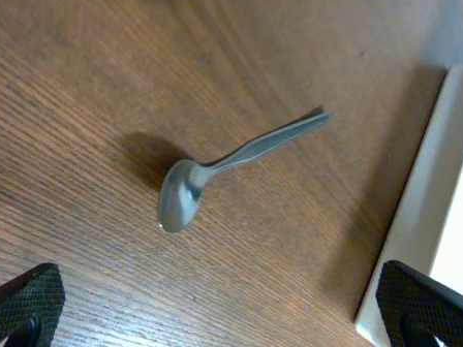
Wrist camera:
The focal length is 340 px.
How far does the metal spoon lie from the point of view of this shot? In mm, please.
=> 145 millimeters
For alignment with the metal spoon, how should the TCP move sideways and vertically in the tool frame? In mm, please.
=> left: 13 millimeters, up: 3 millimeters
